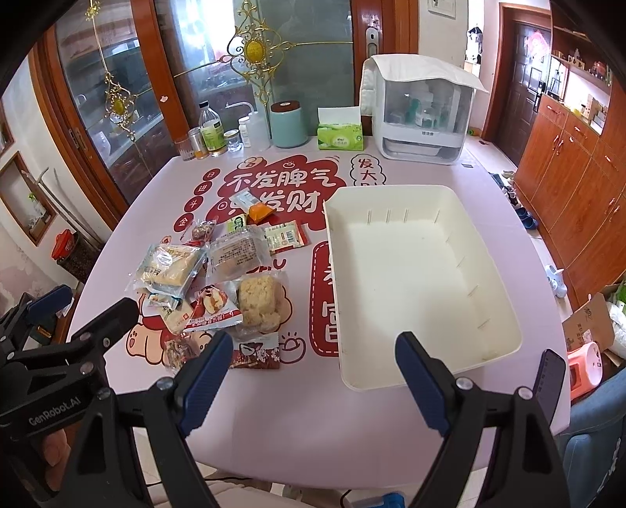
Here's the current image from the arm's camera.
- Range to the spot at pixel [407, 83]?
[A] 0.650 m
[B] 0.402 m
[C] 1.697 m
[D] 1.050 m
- B
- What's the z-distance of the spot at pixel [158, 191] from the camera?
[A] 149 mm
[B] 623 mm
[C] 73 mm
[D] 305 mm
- B
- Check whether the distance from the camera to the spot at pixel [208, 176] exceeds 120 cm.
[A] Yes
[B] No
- B
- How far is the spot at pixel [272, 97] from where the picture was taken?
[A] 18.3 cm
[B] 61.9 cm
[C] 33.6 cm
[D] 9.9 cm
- B
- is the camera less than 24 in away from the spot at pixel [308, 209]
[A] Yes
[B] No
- A
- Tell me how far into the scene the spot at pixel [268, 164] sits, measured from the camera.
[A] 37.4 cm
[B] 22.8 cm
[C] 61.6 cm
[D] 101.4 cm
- C
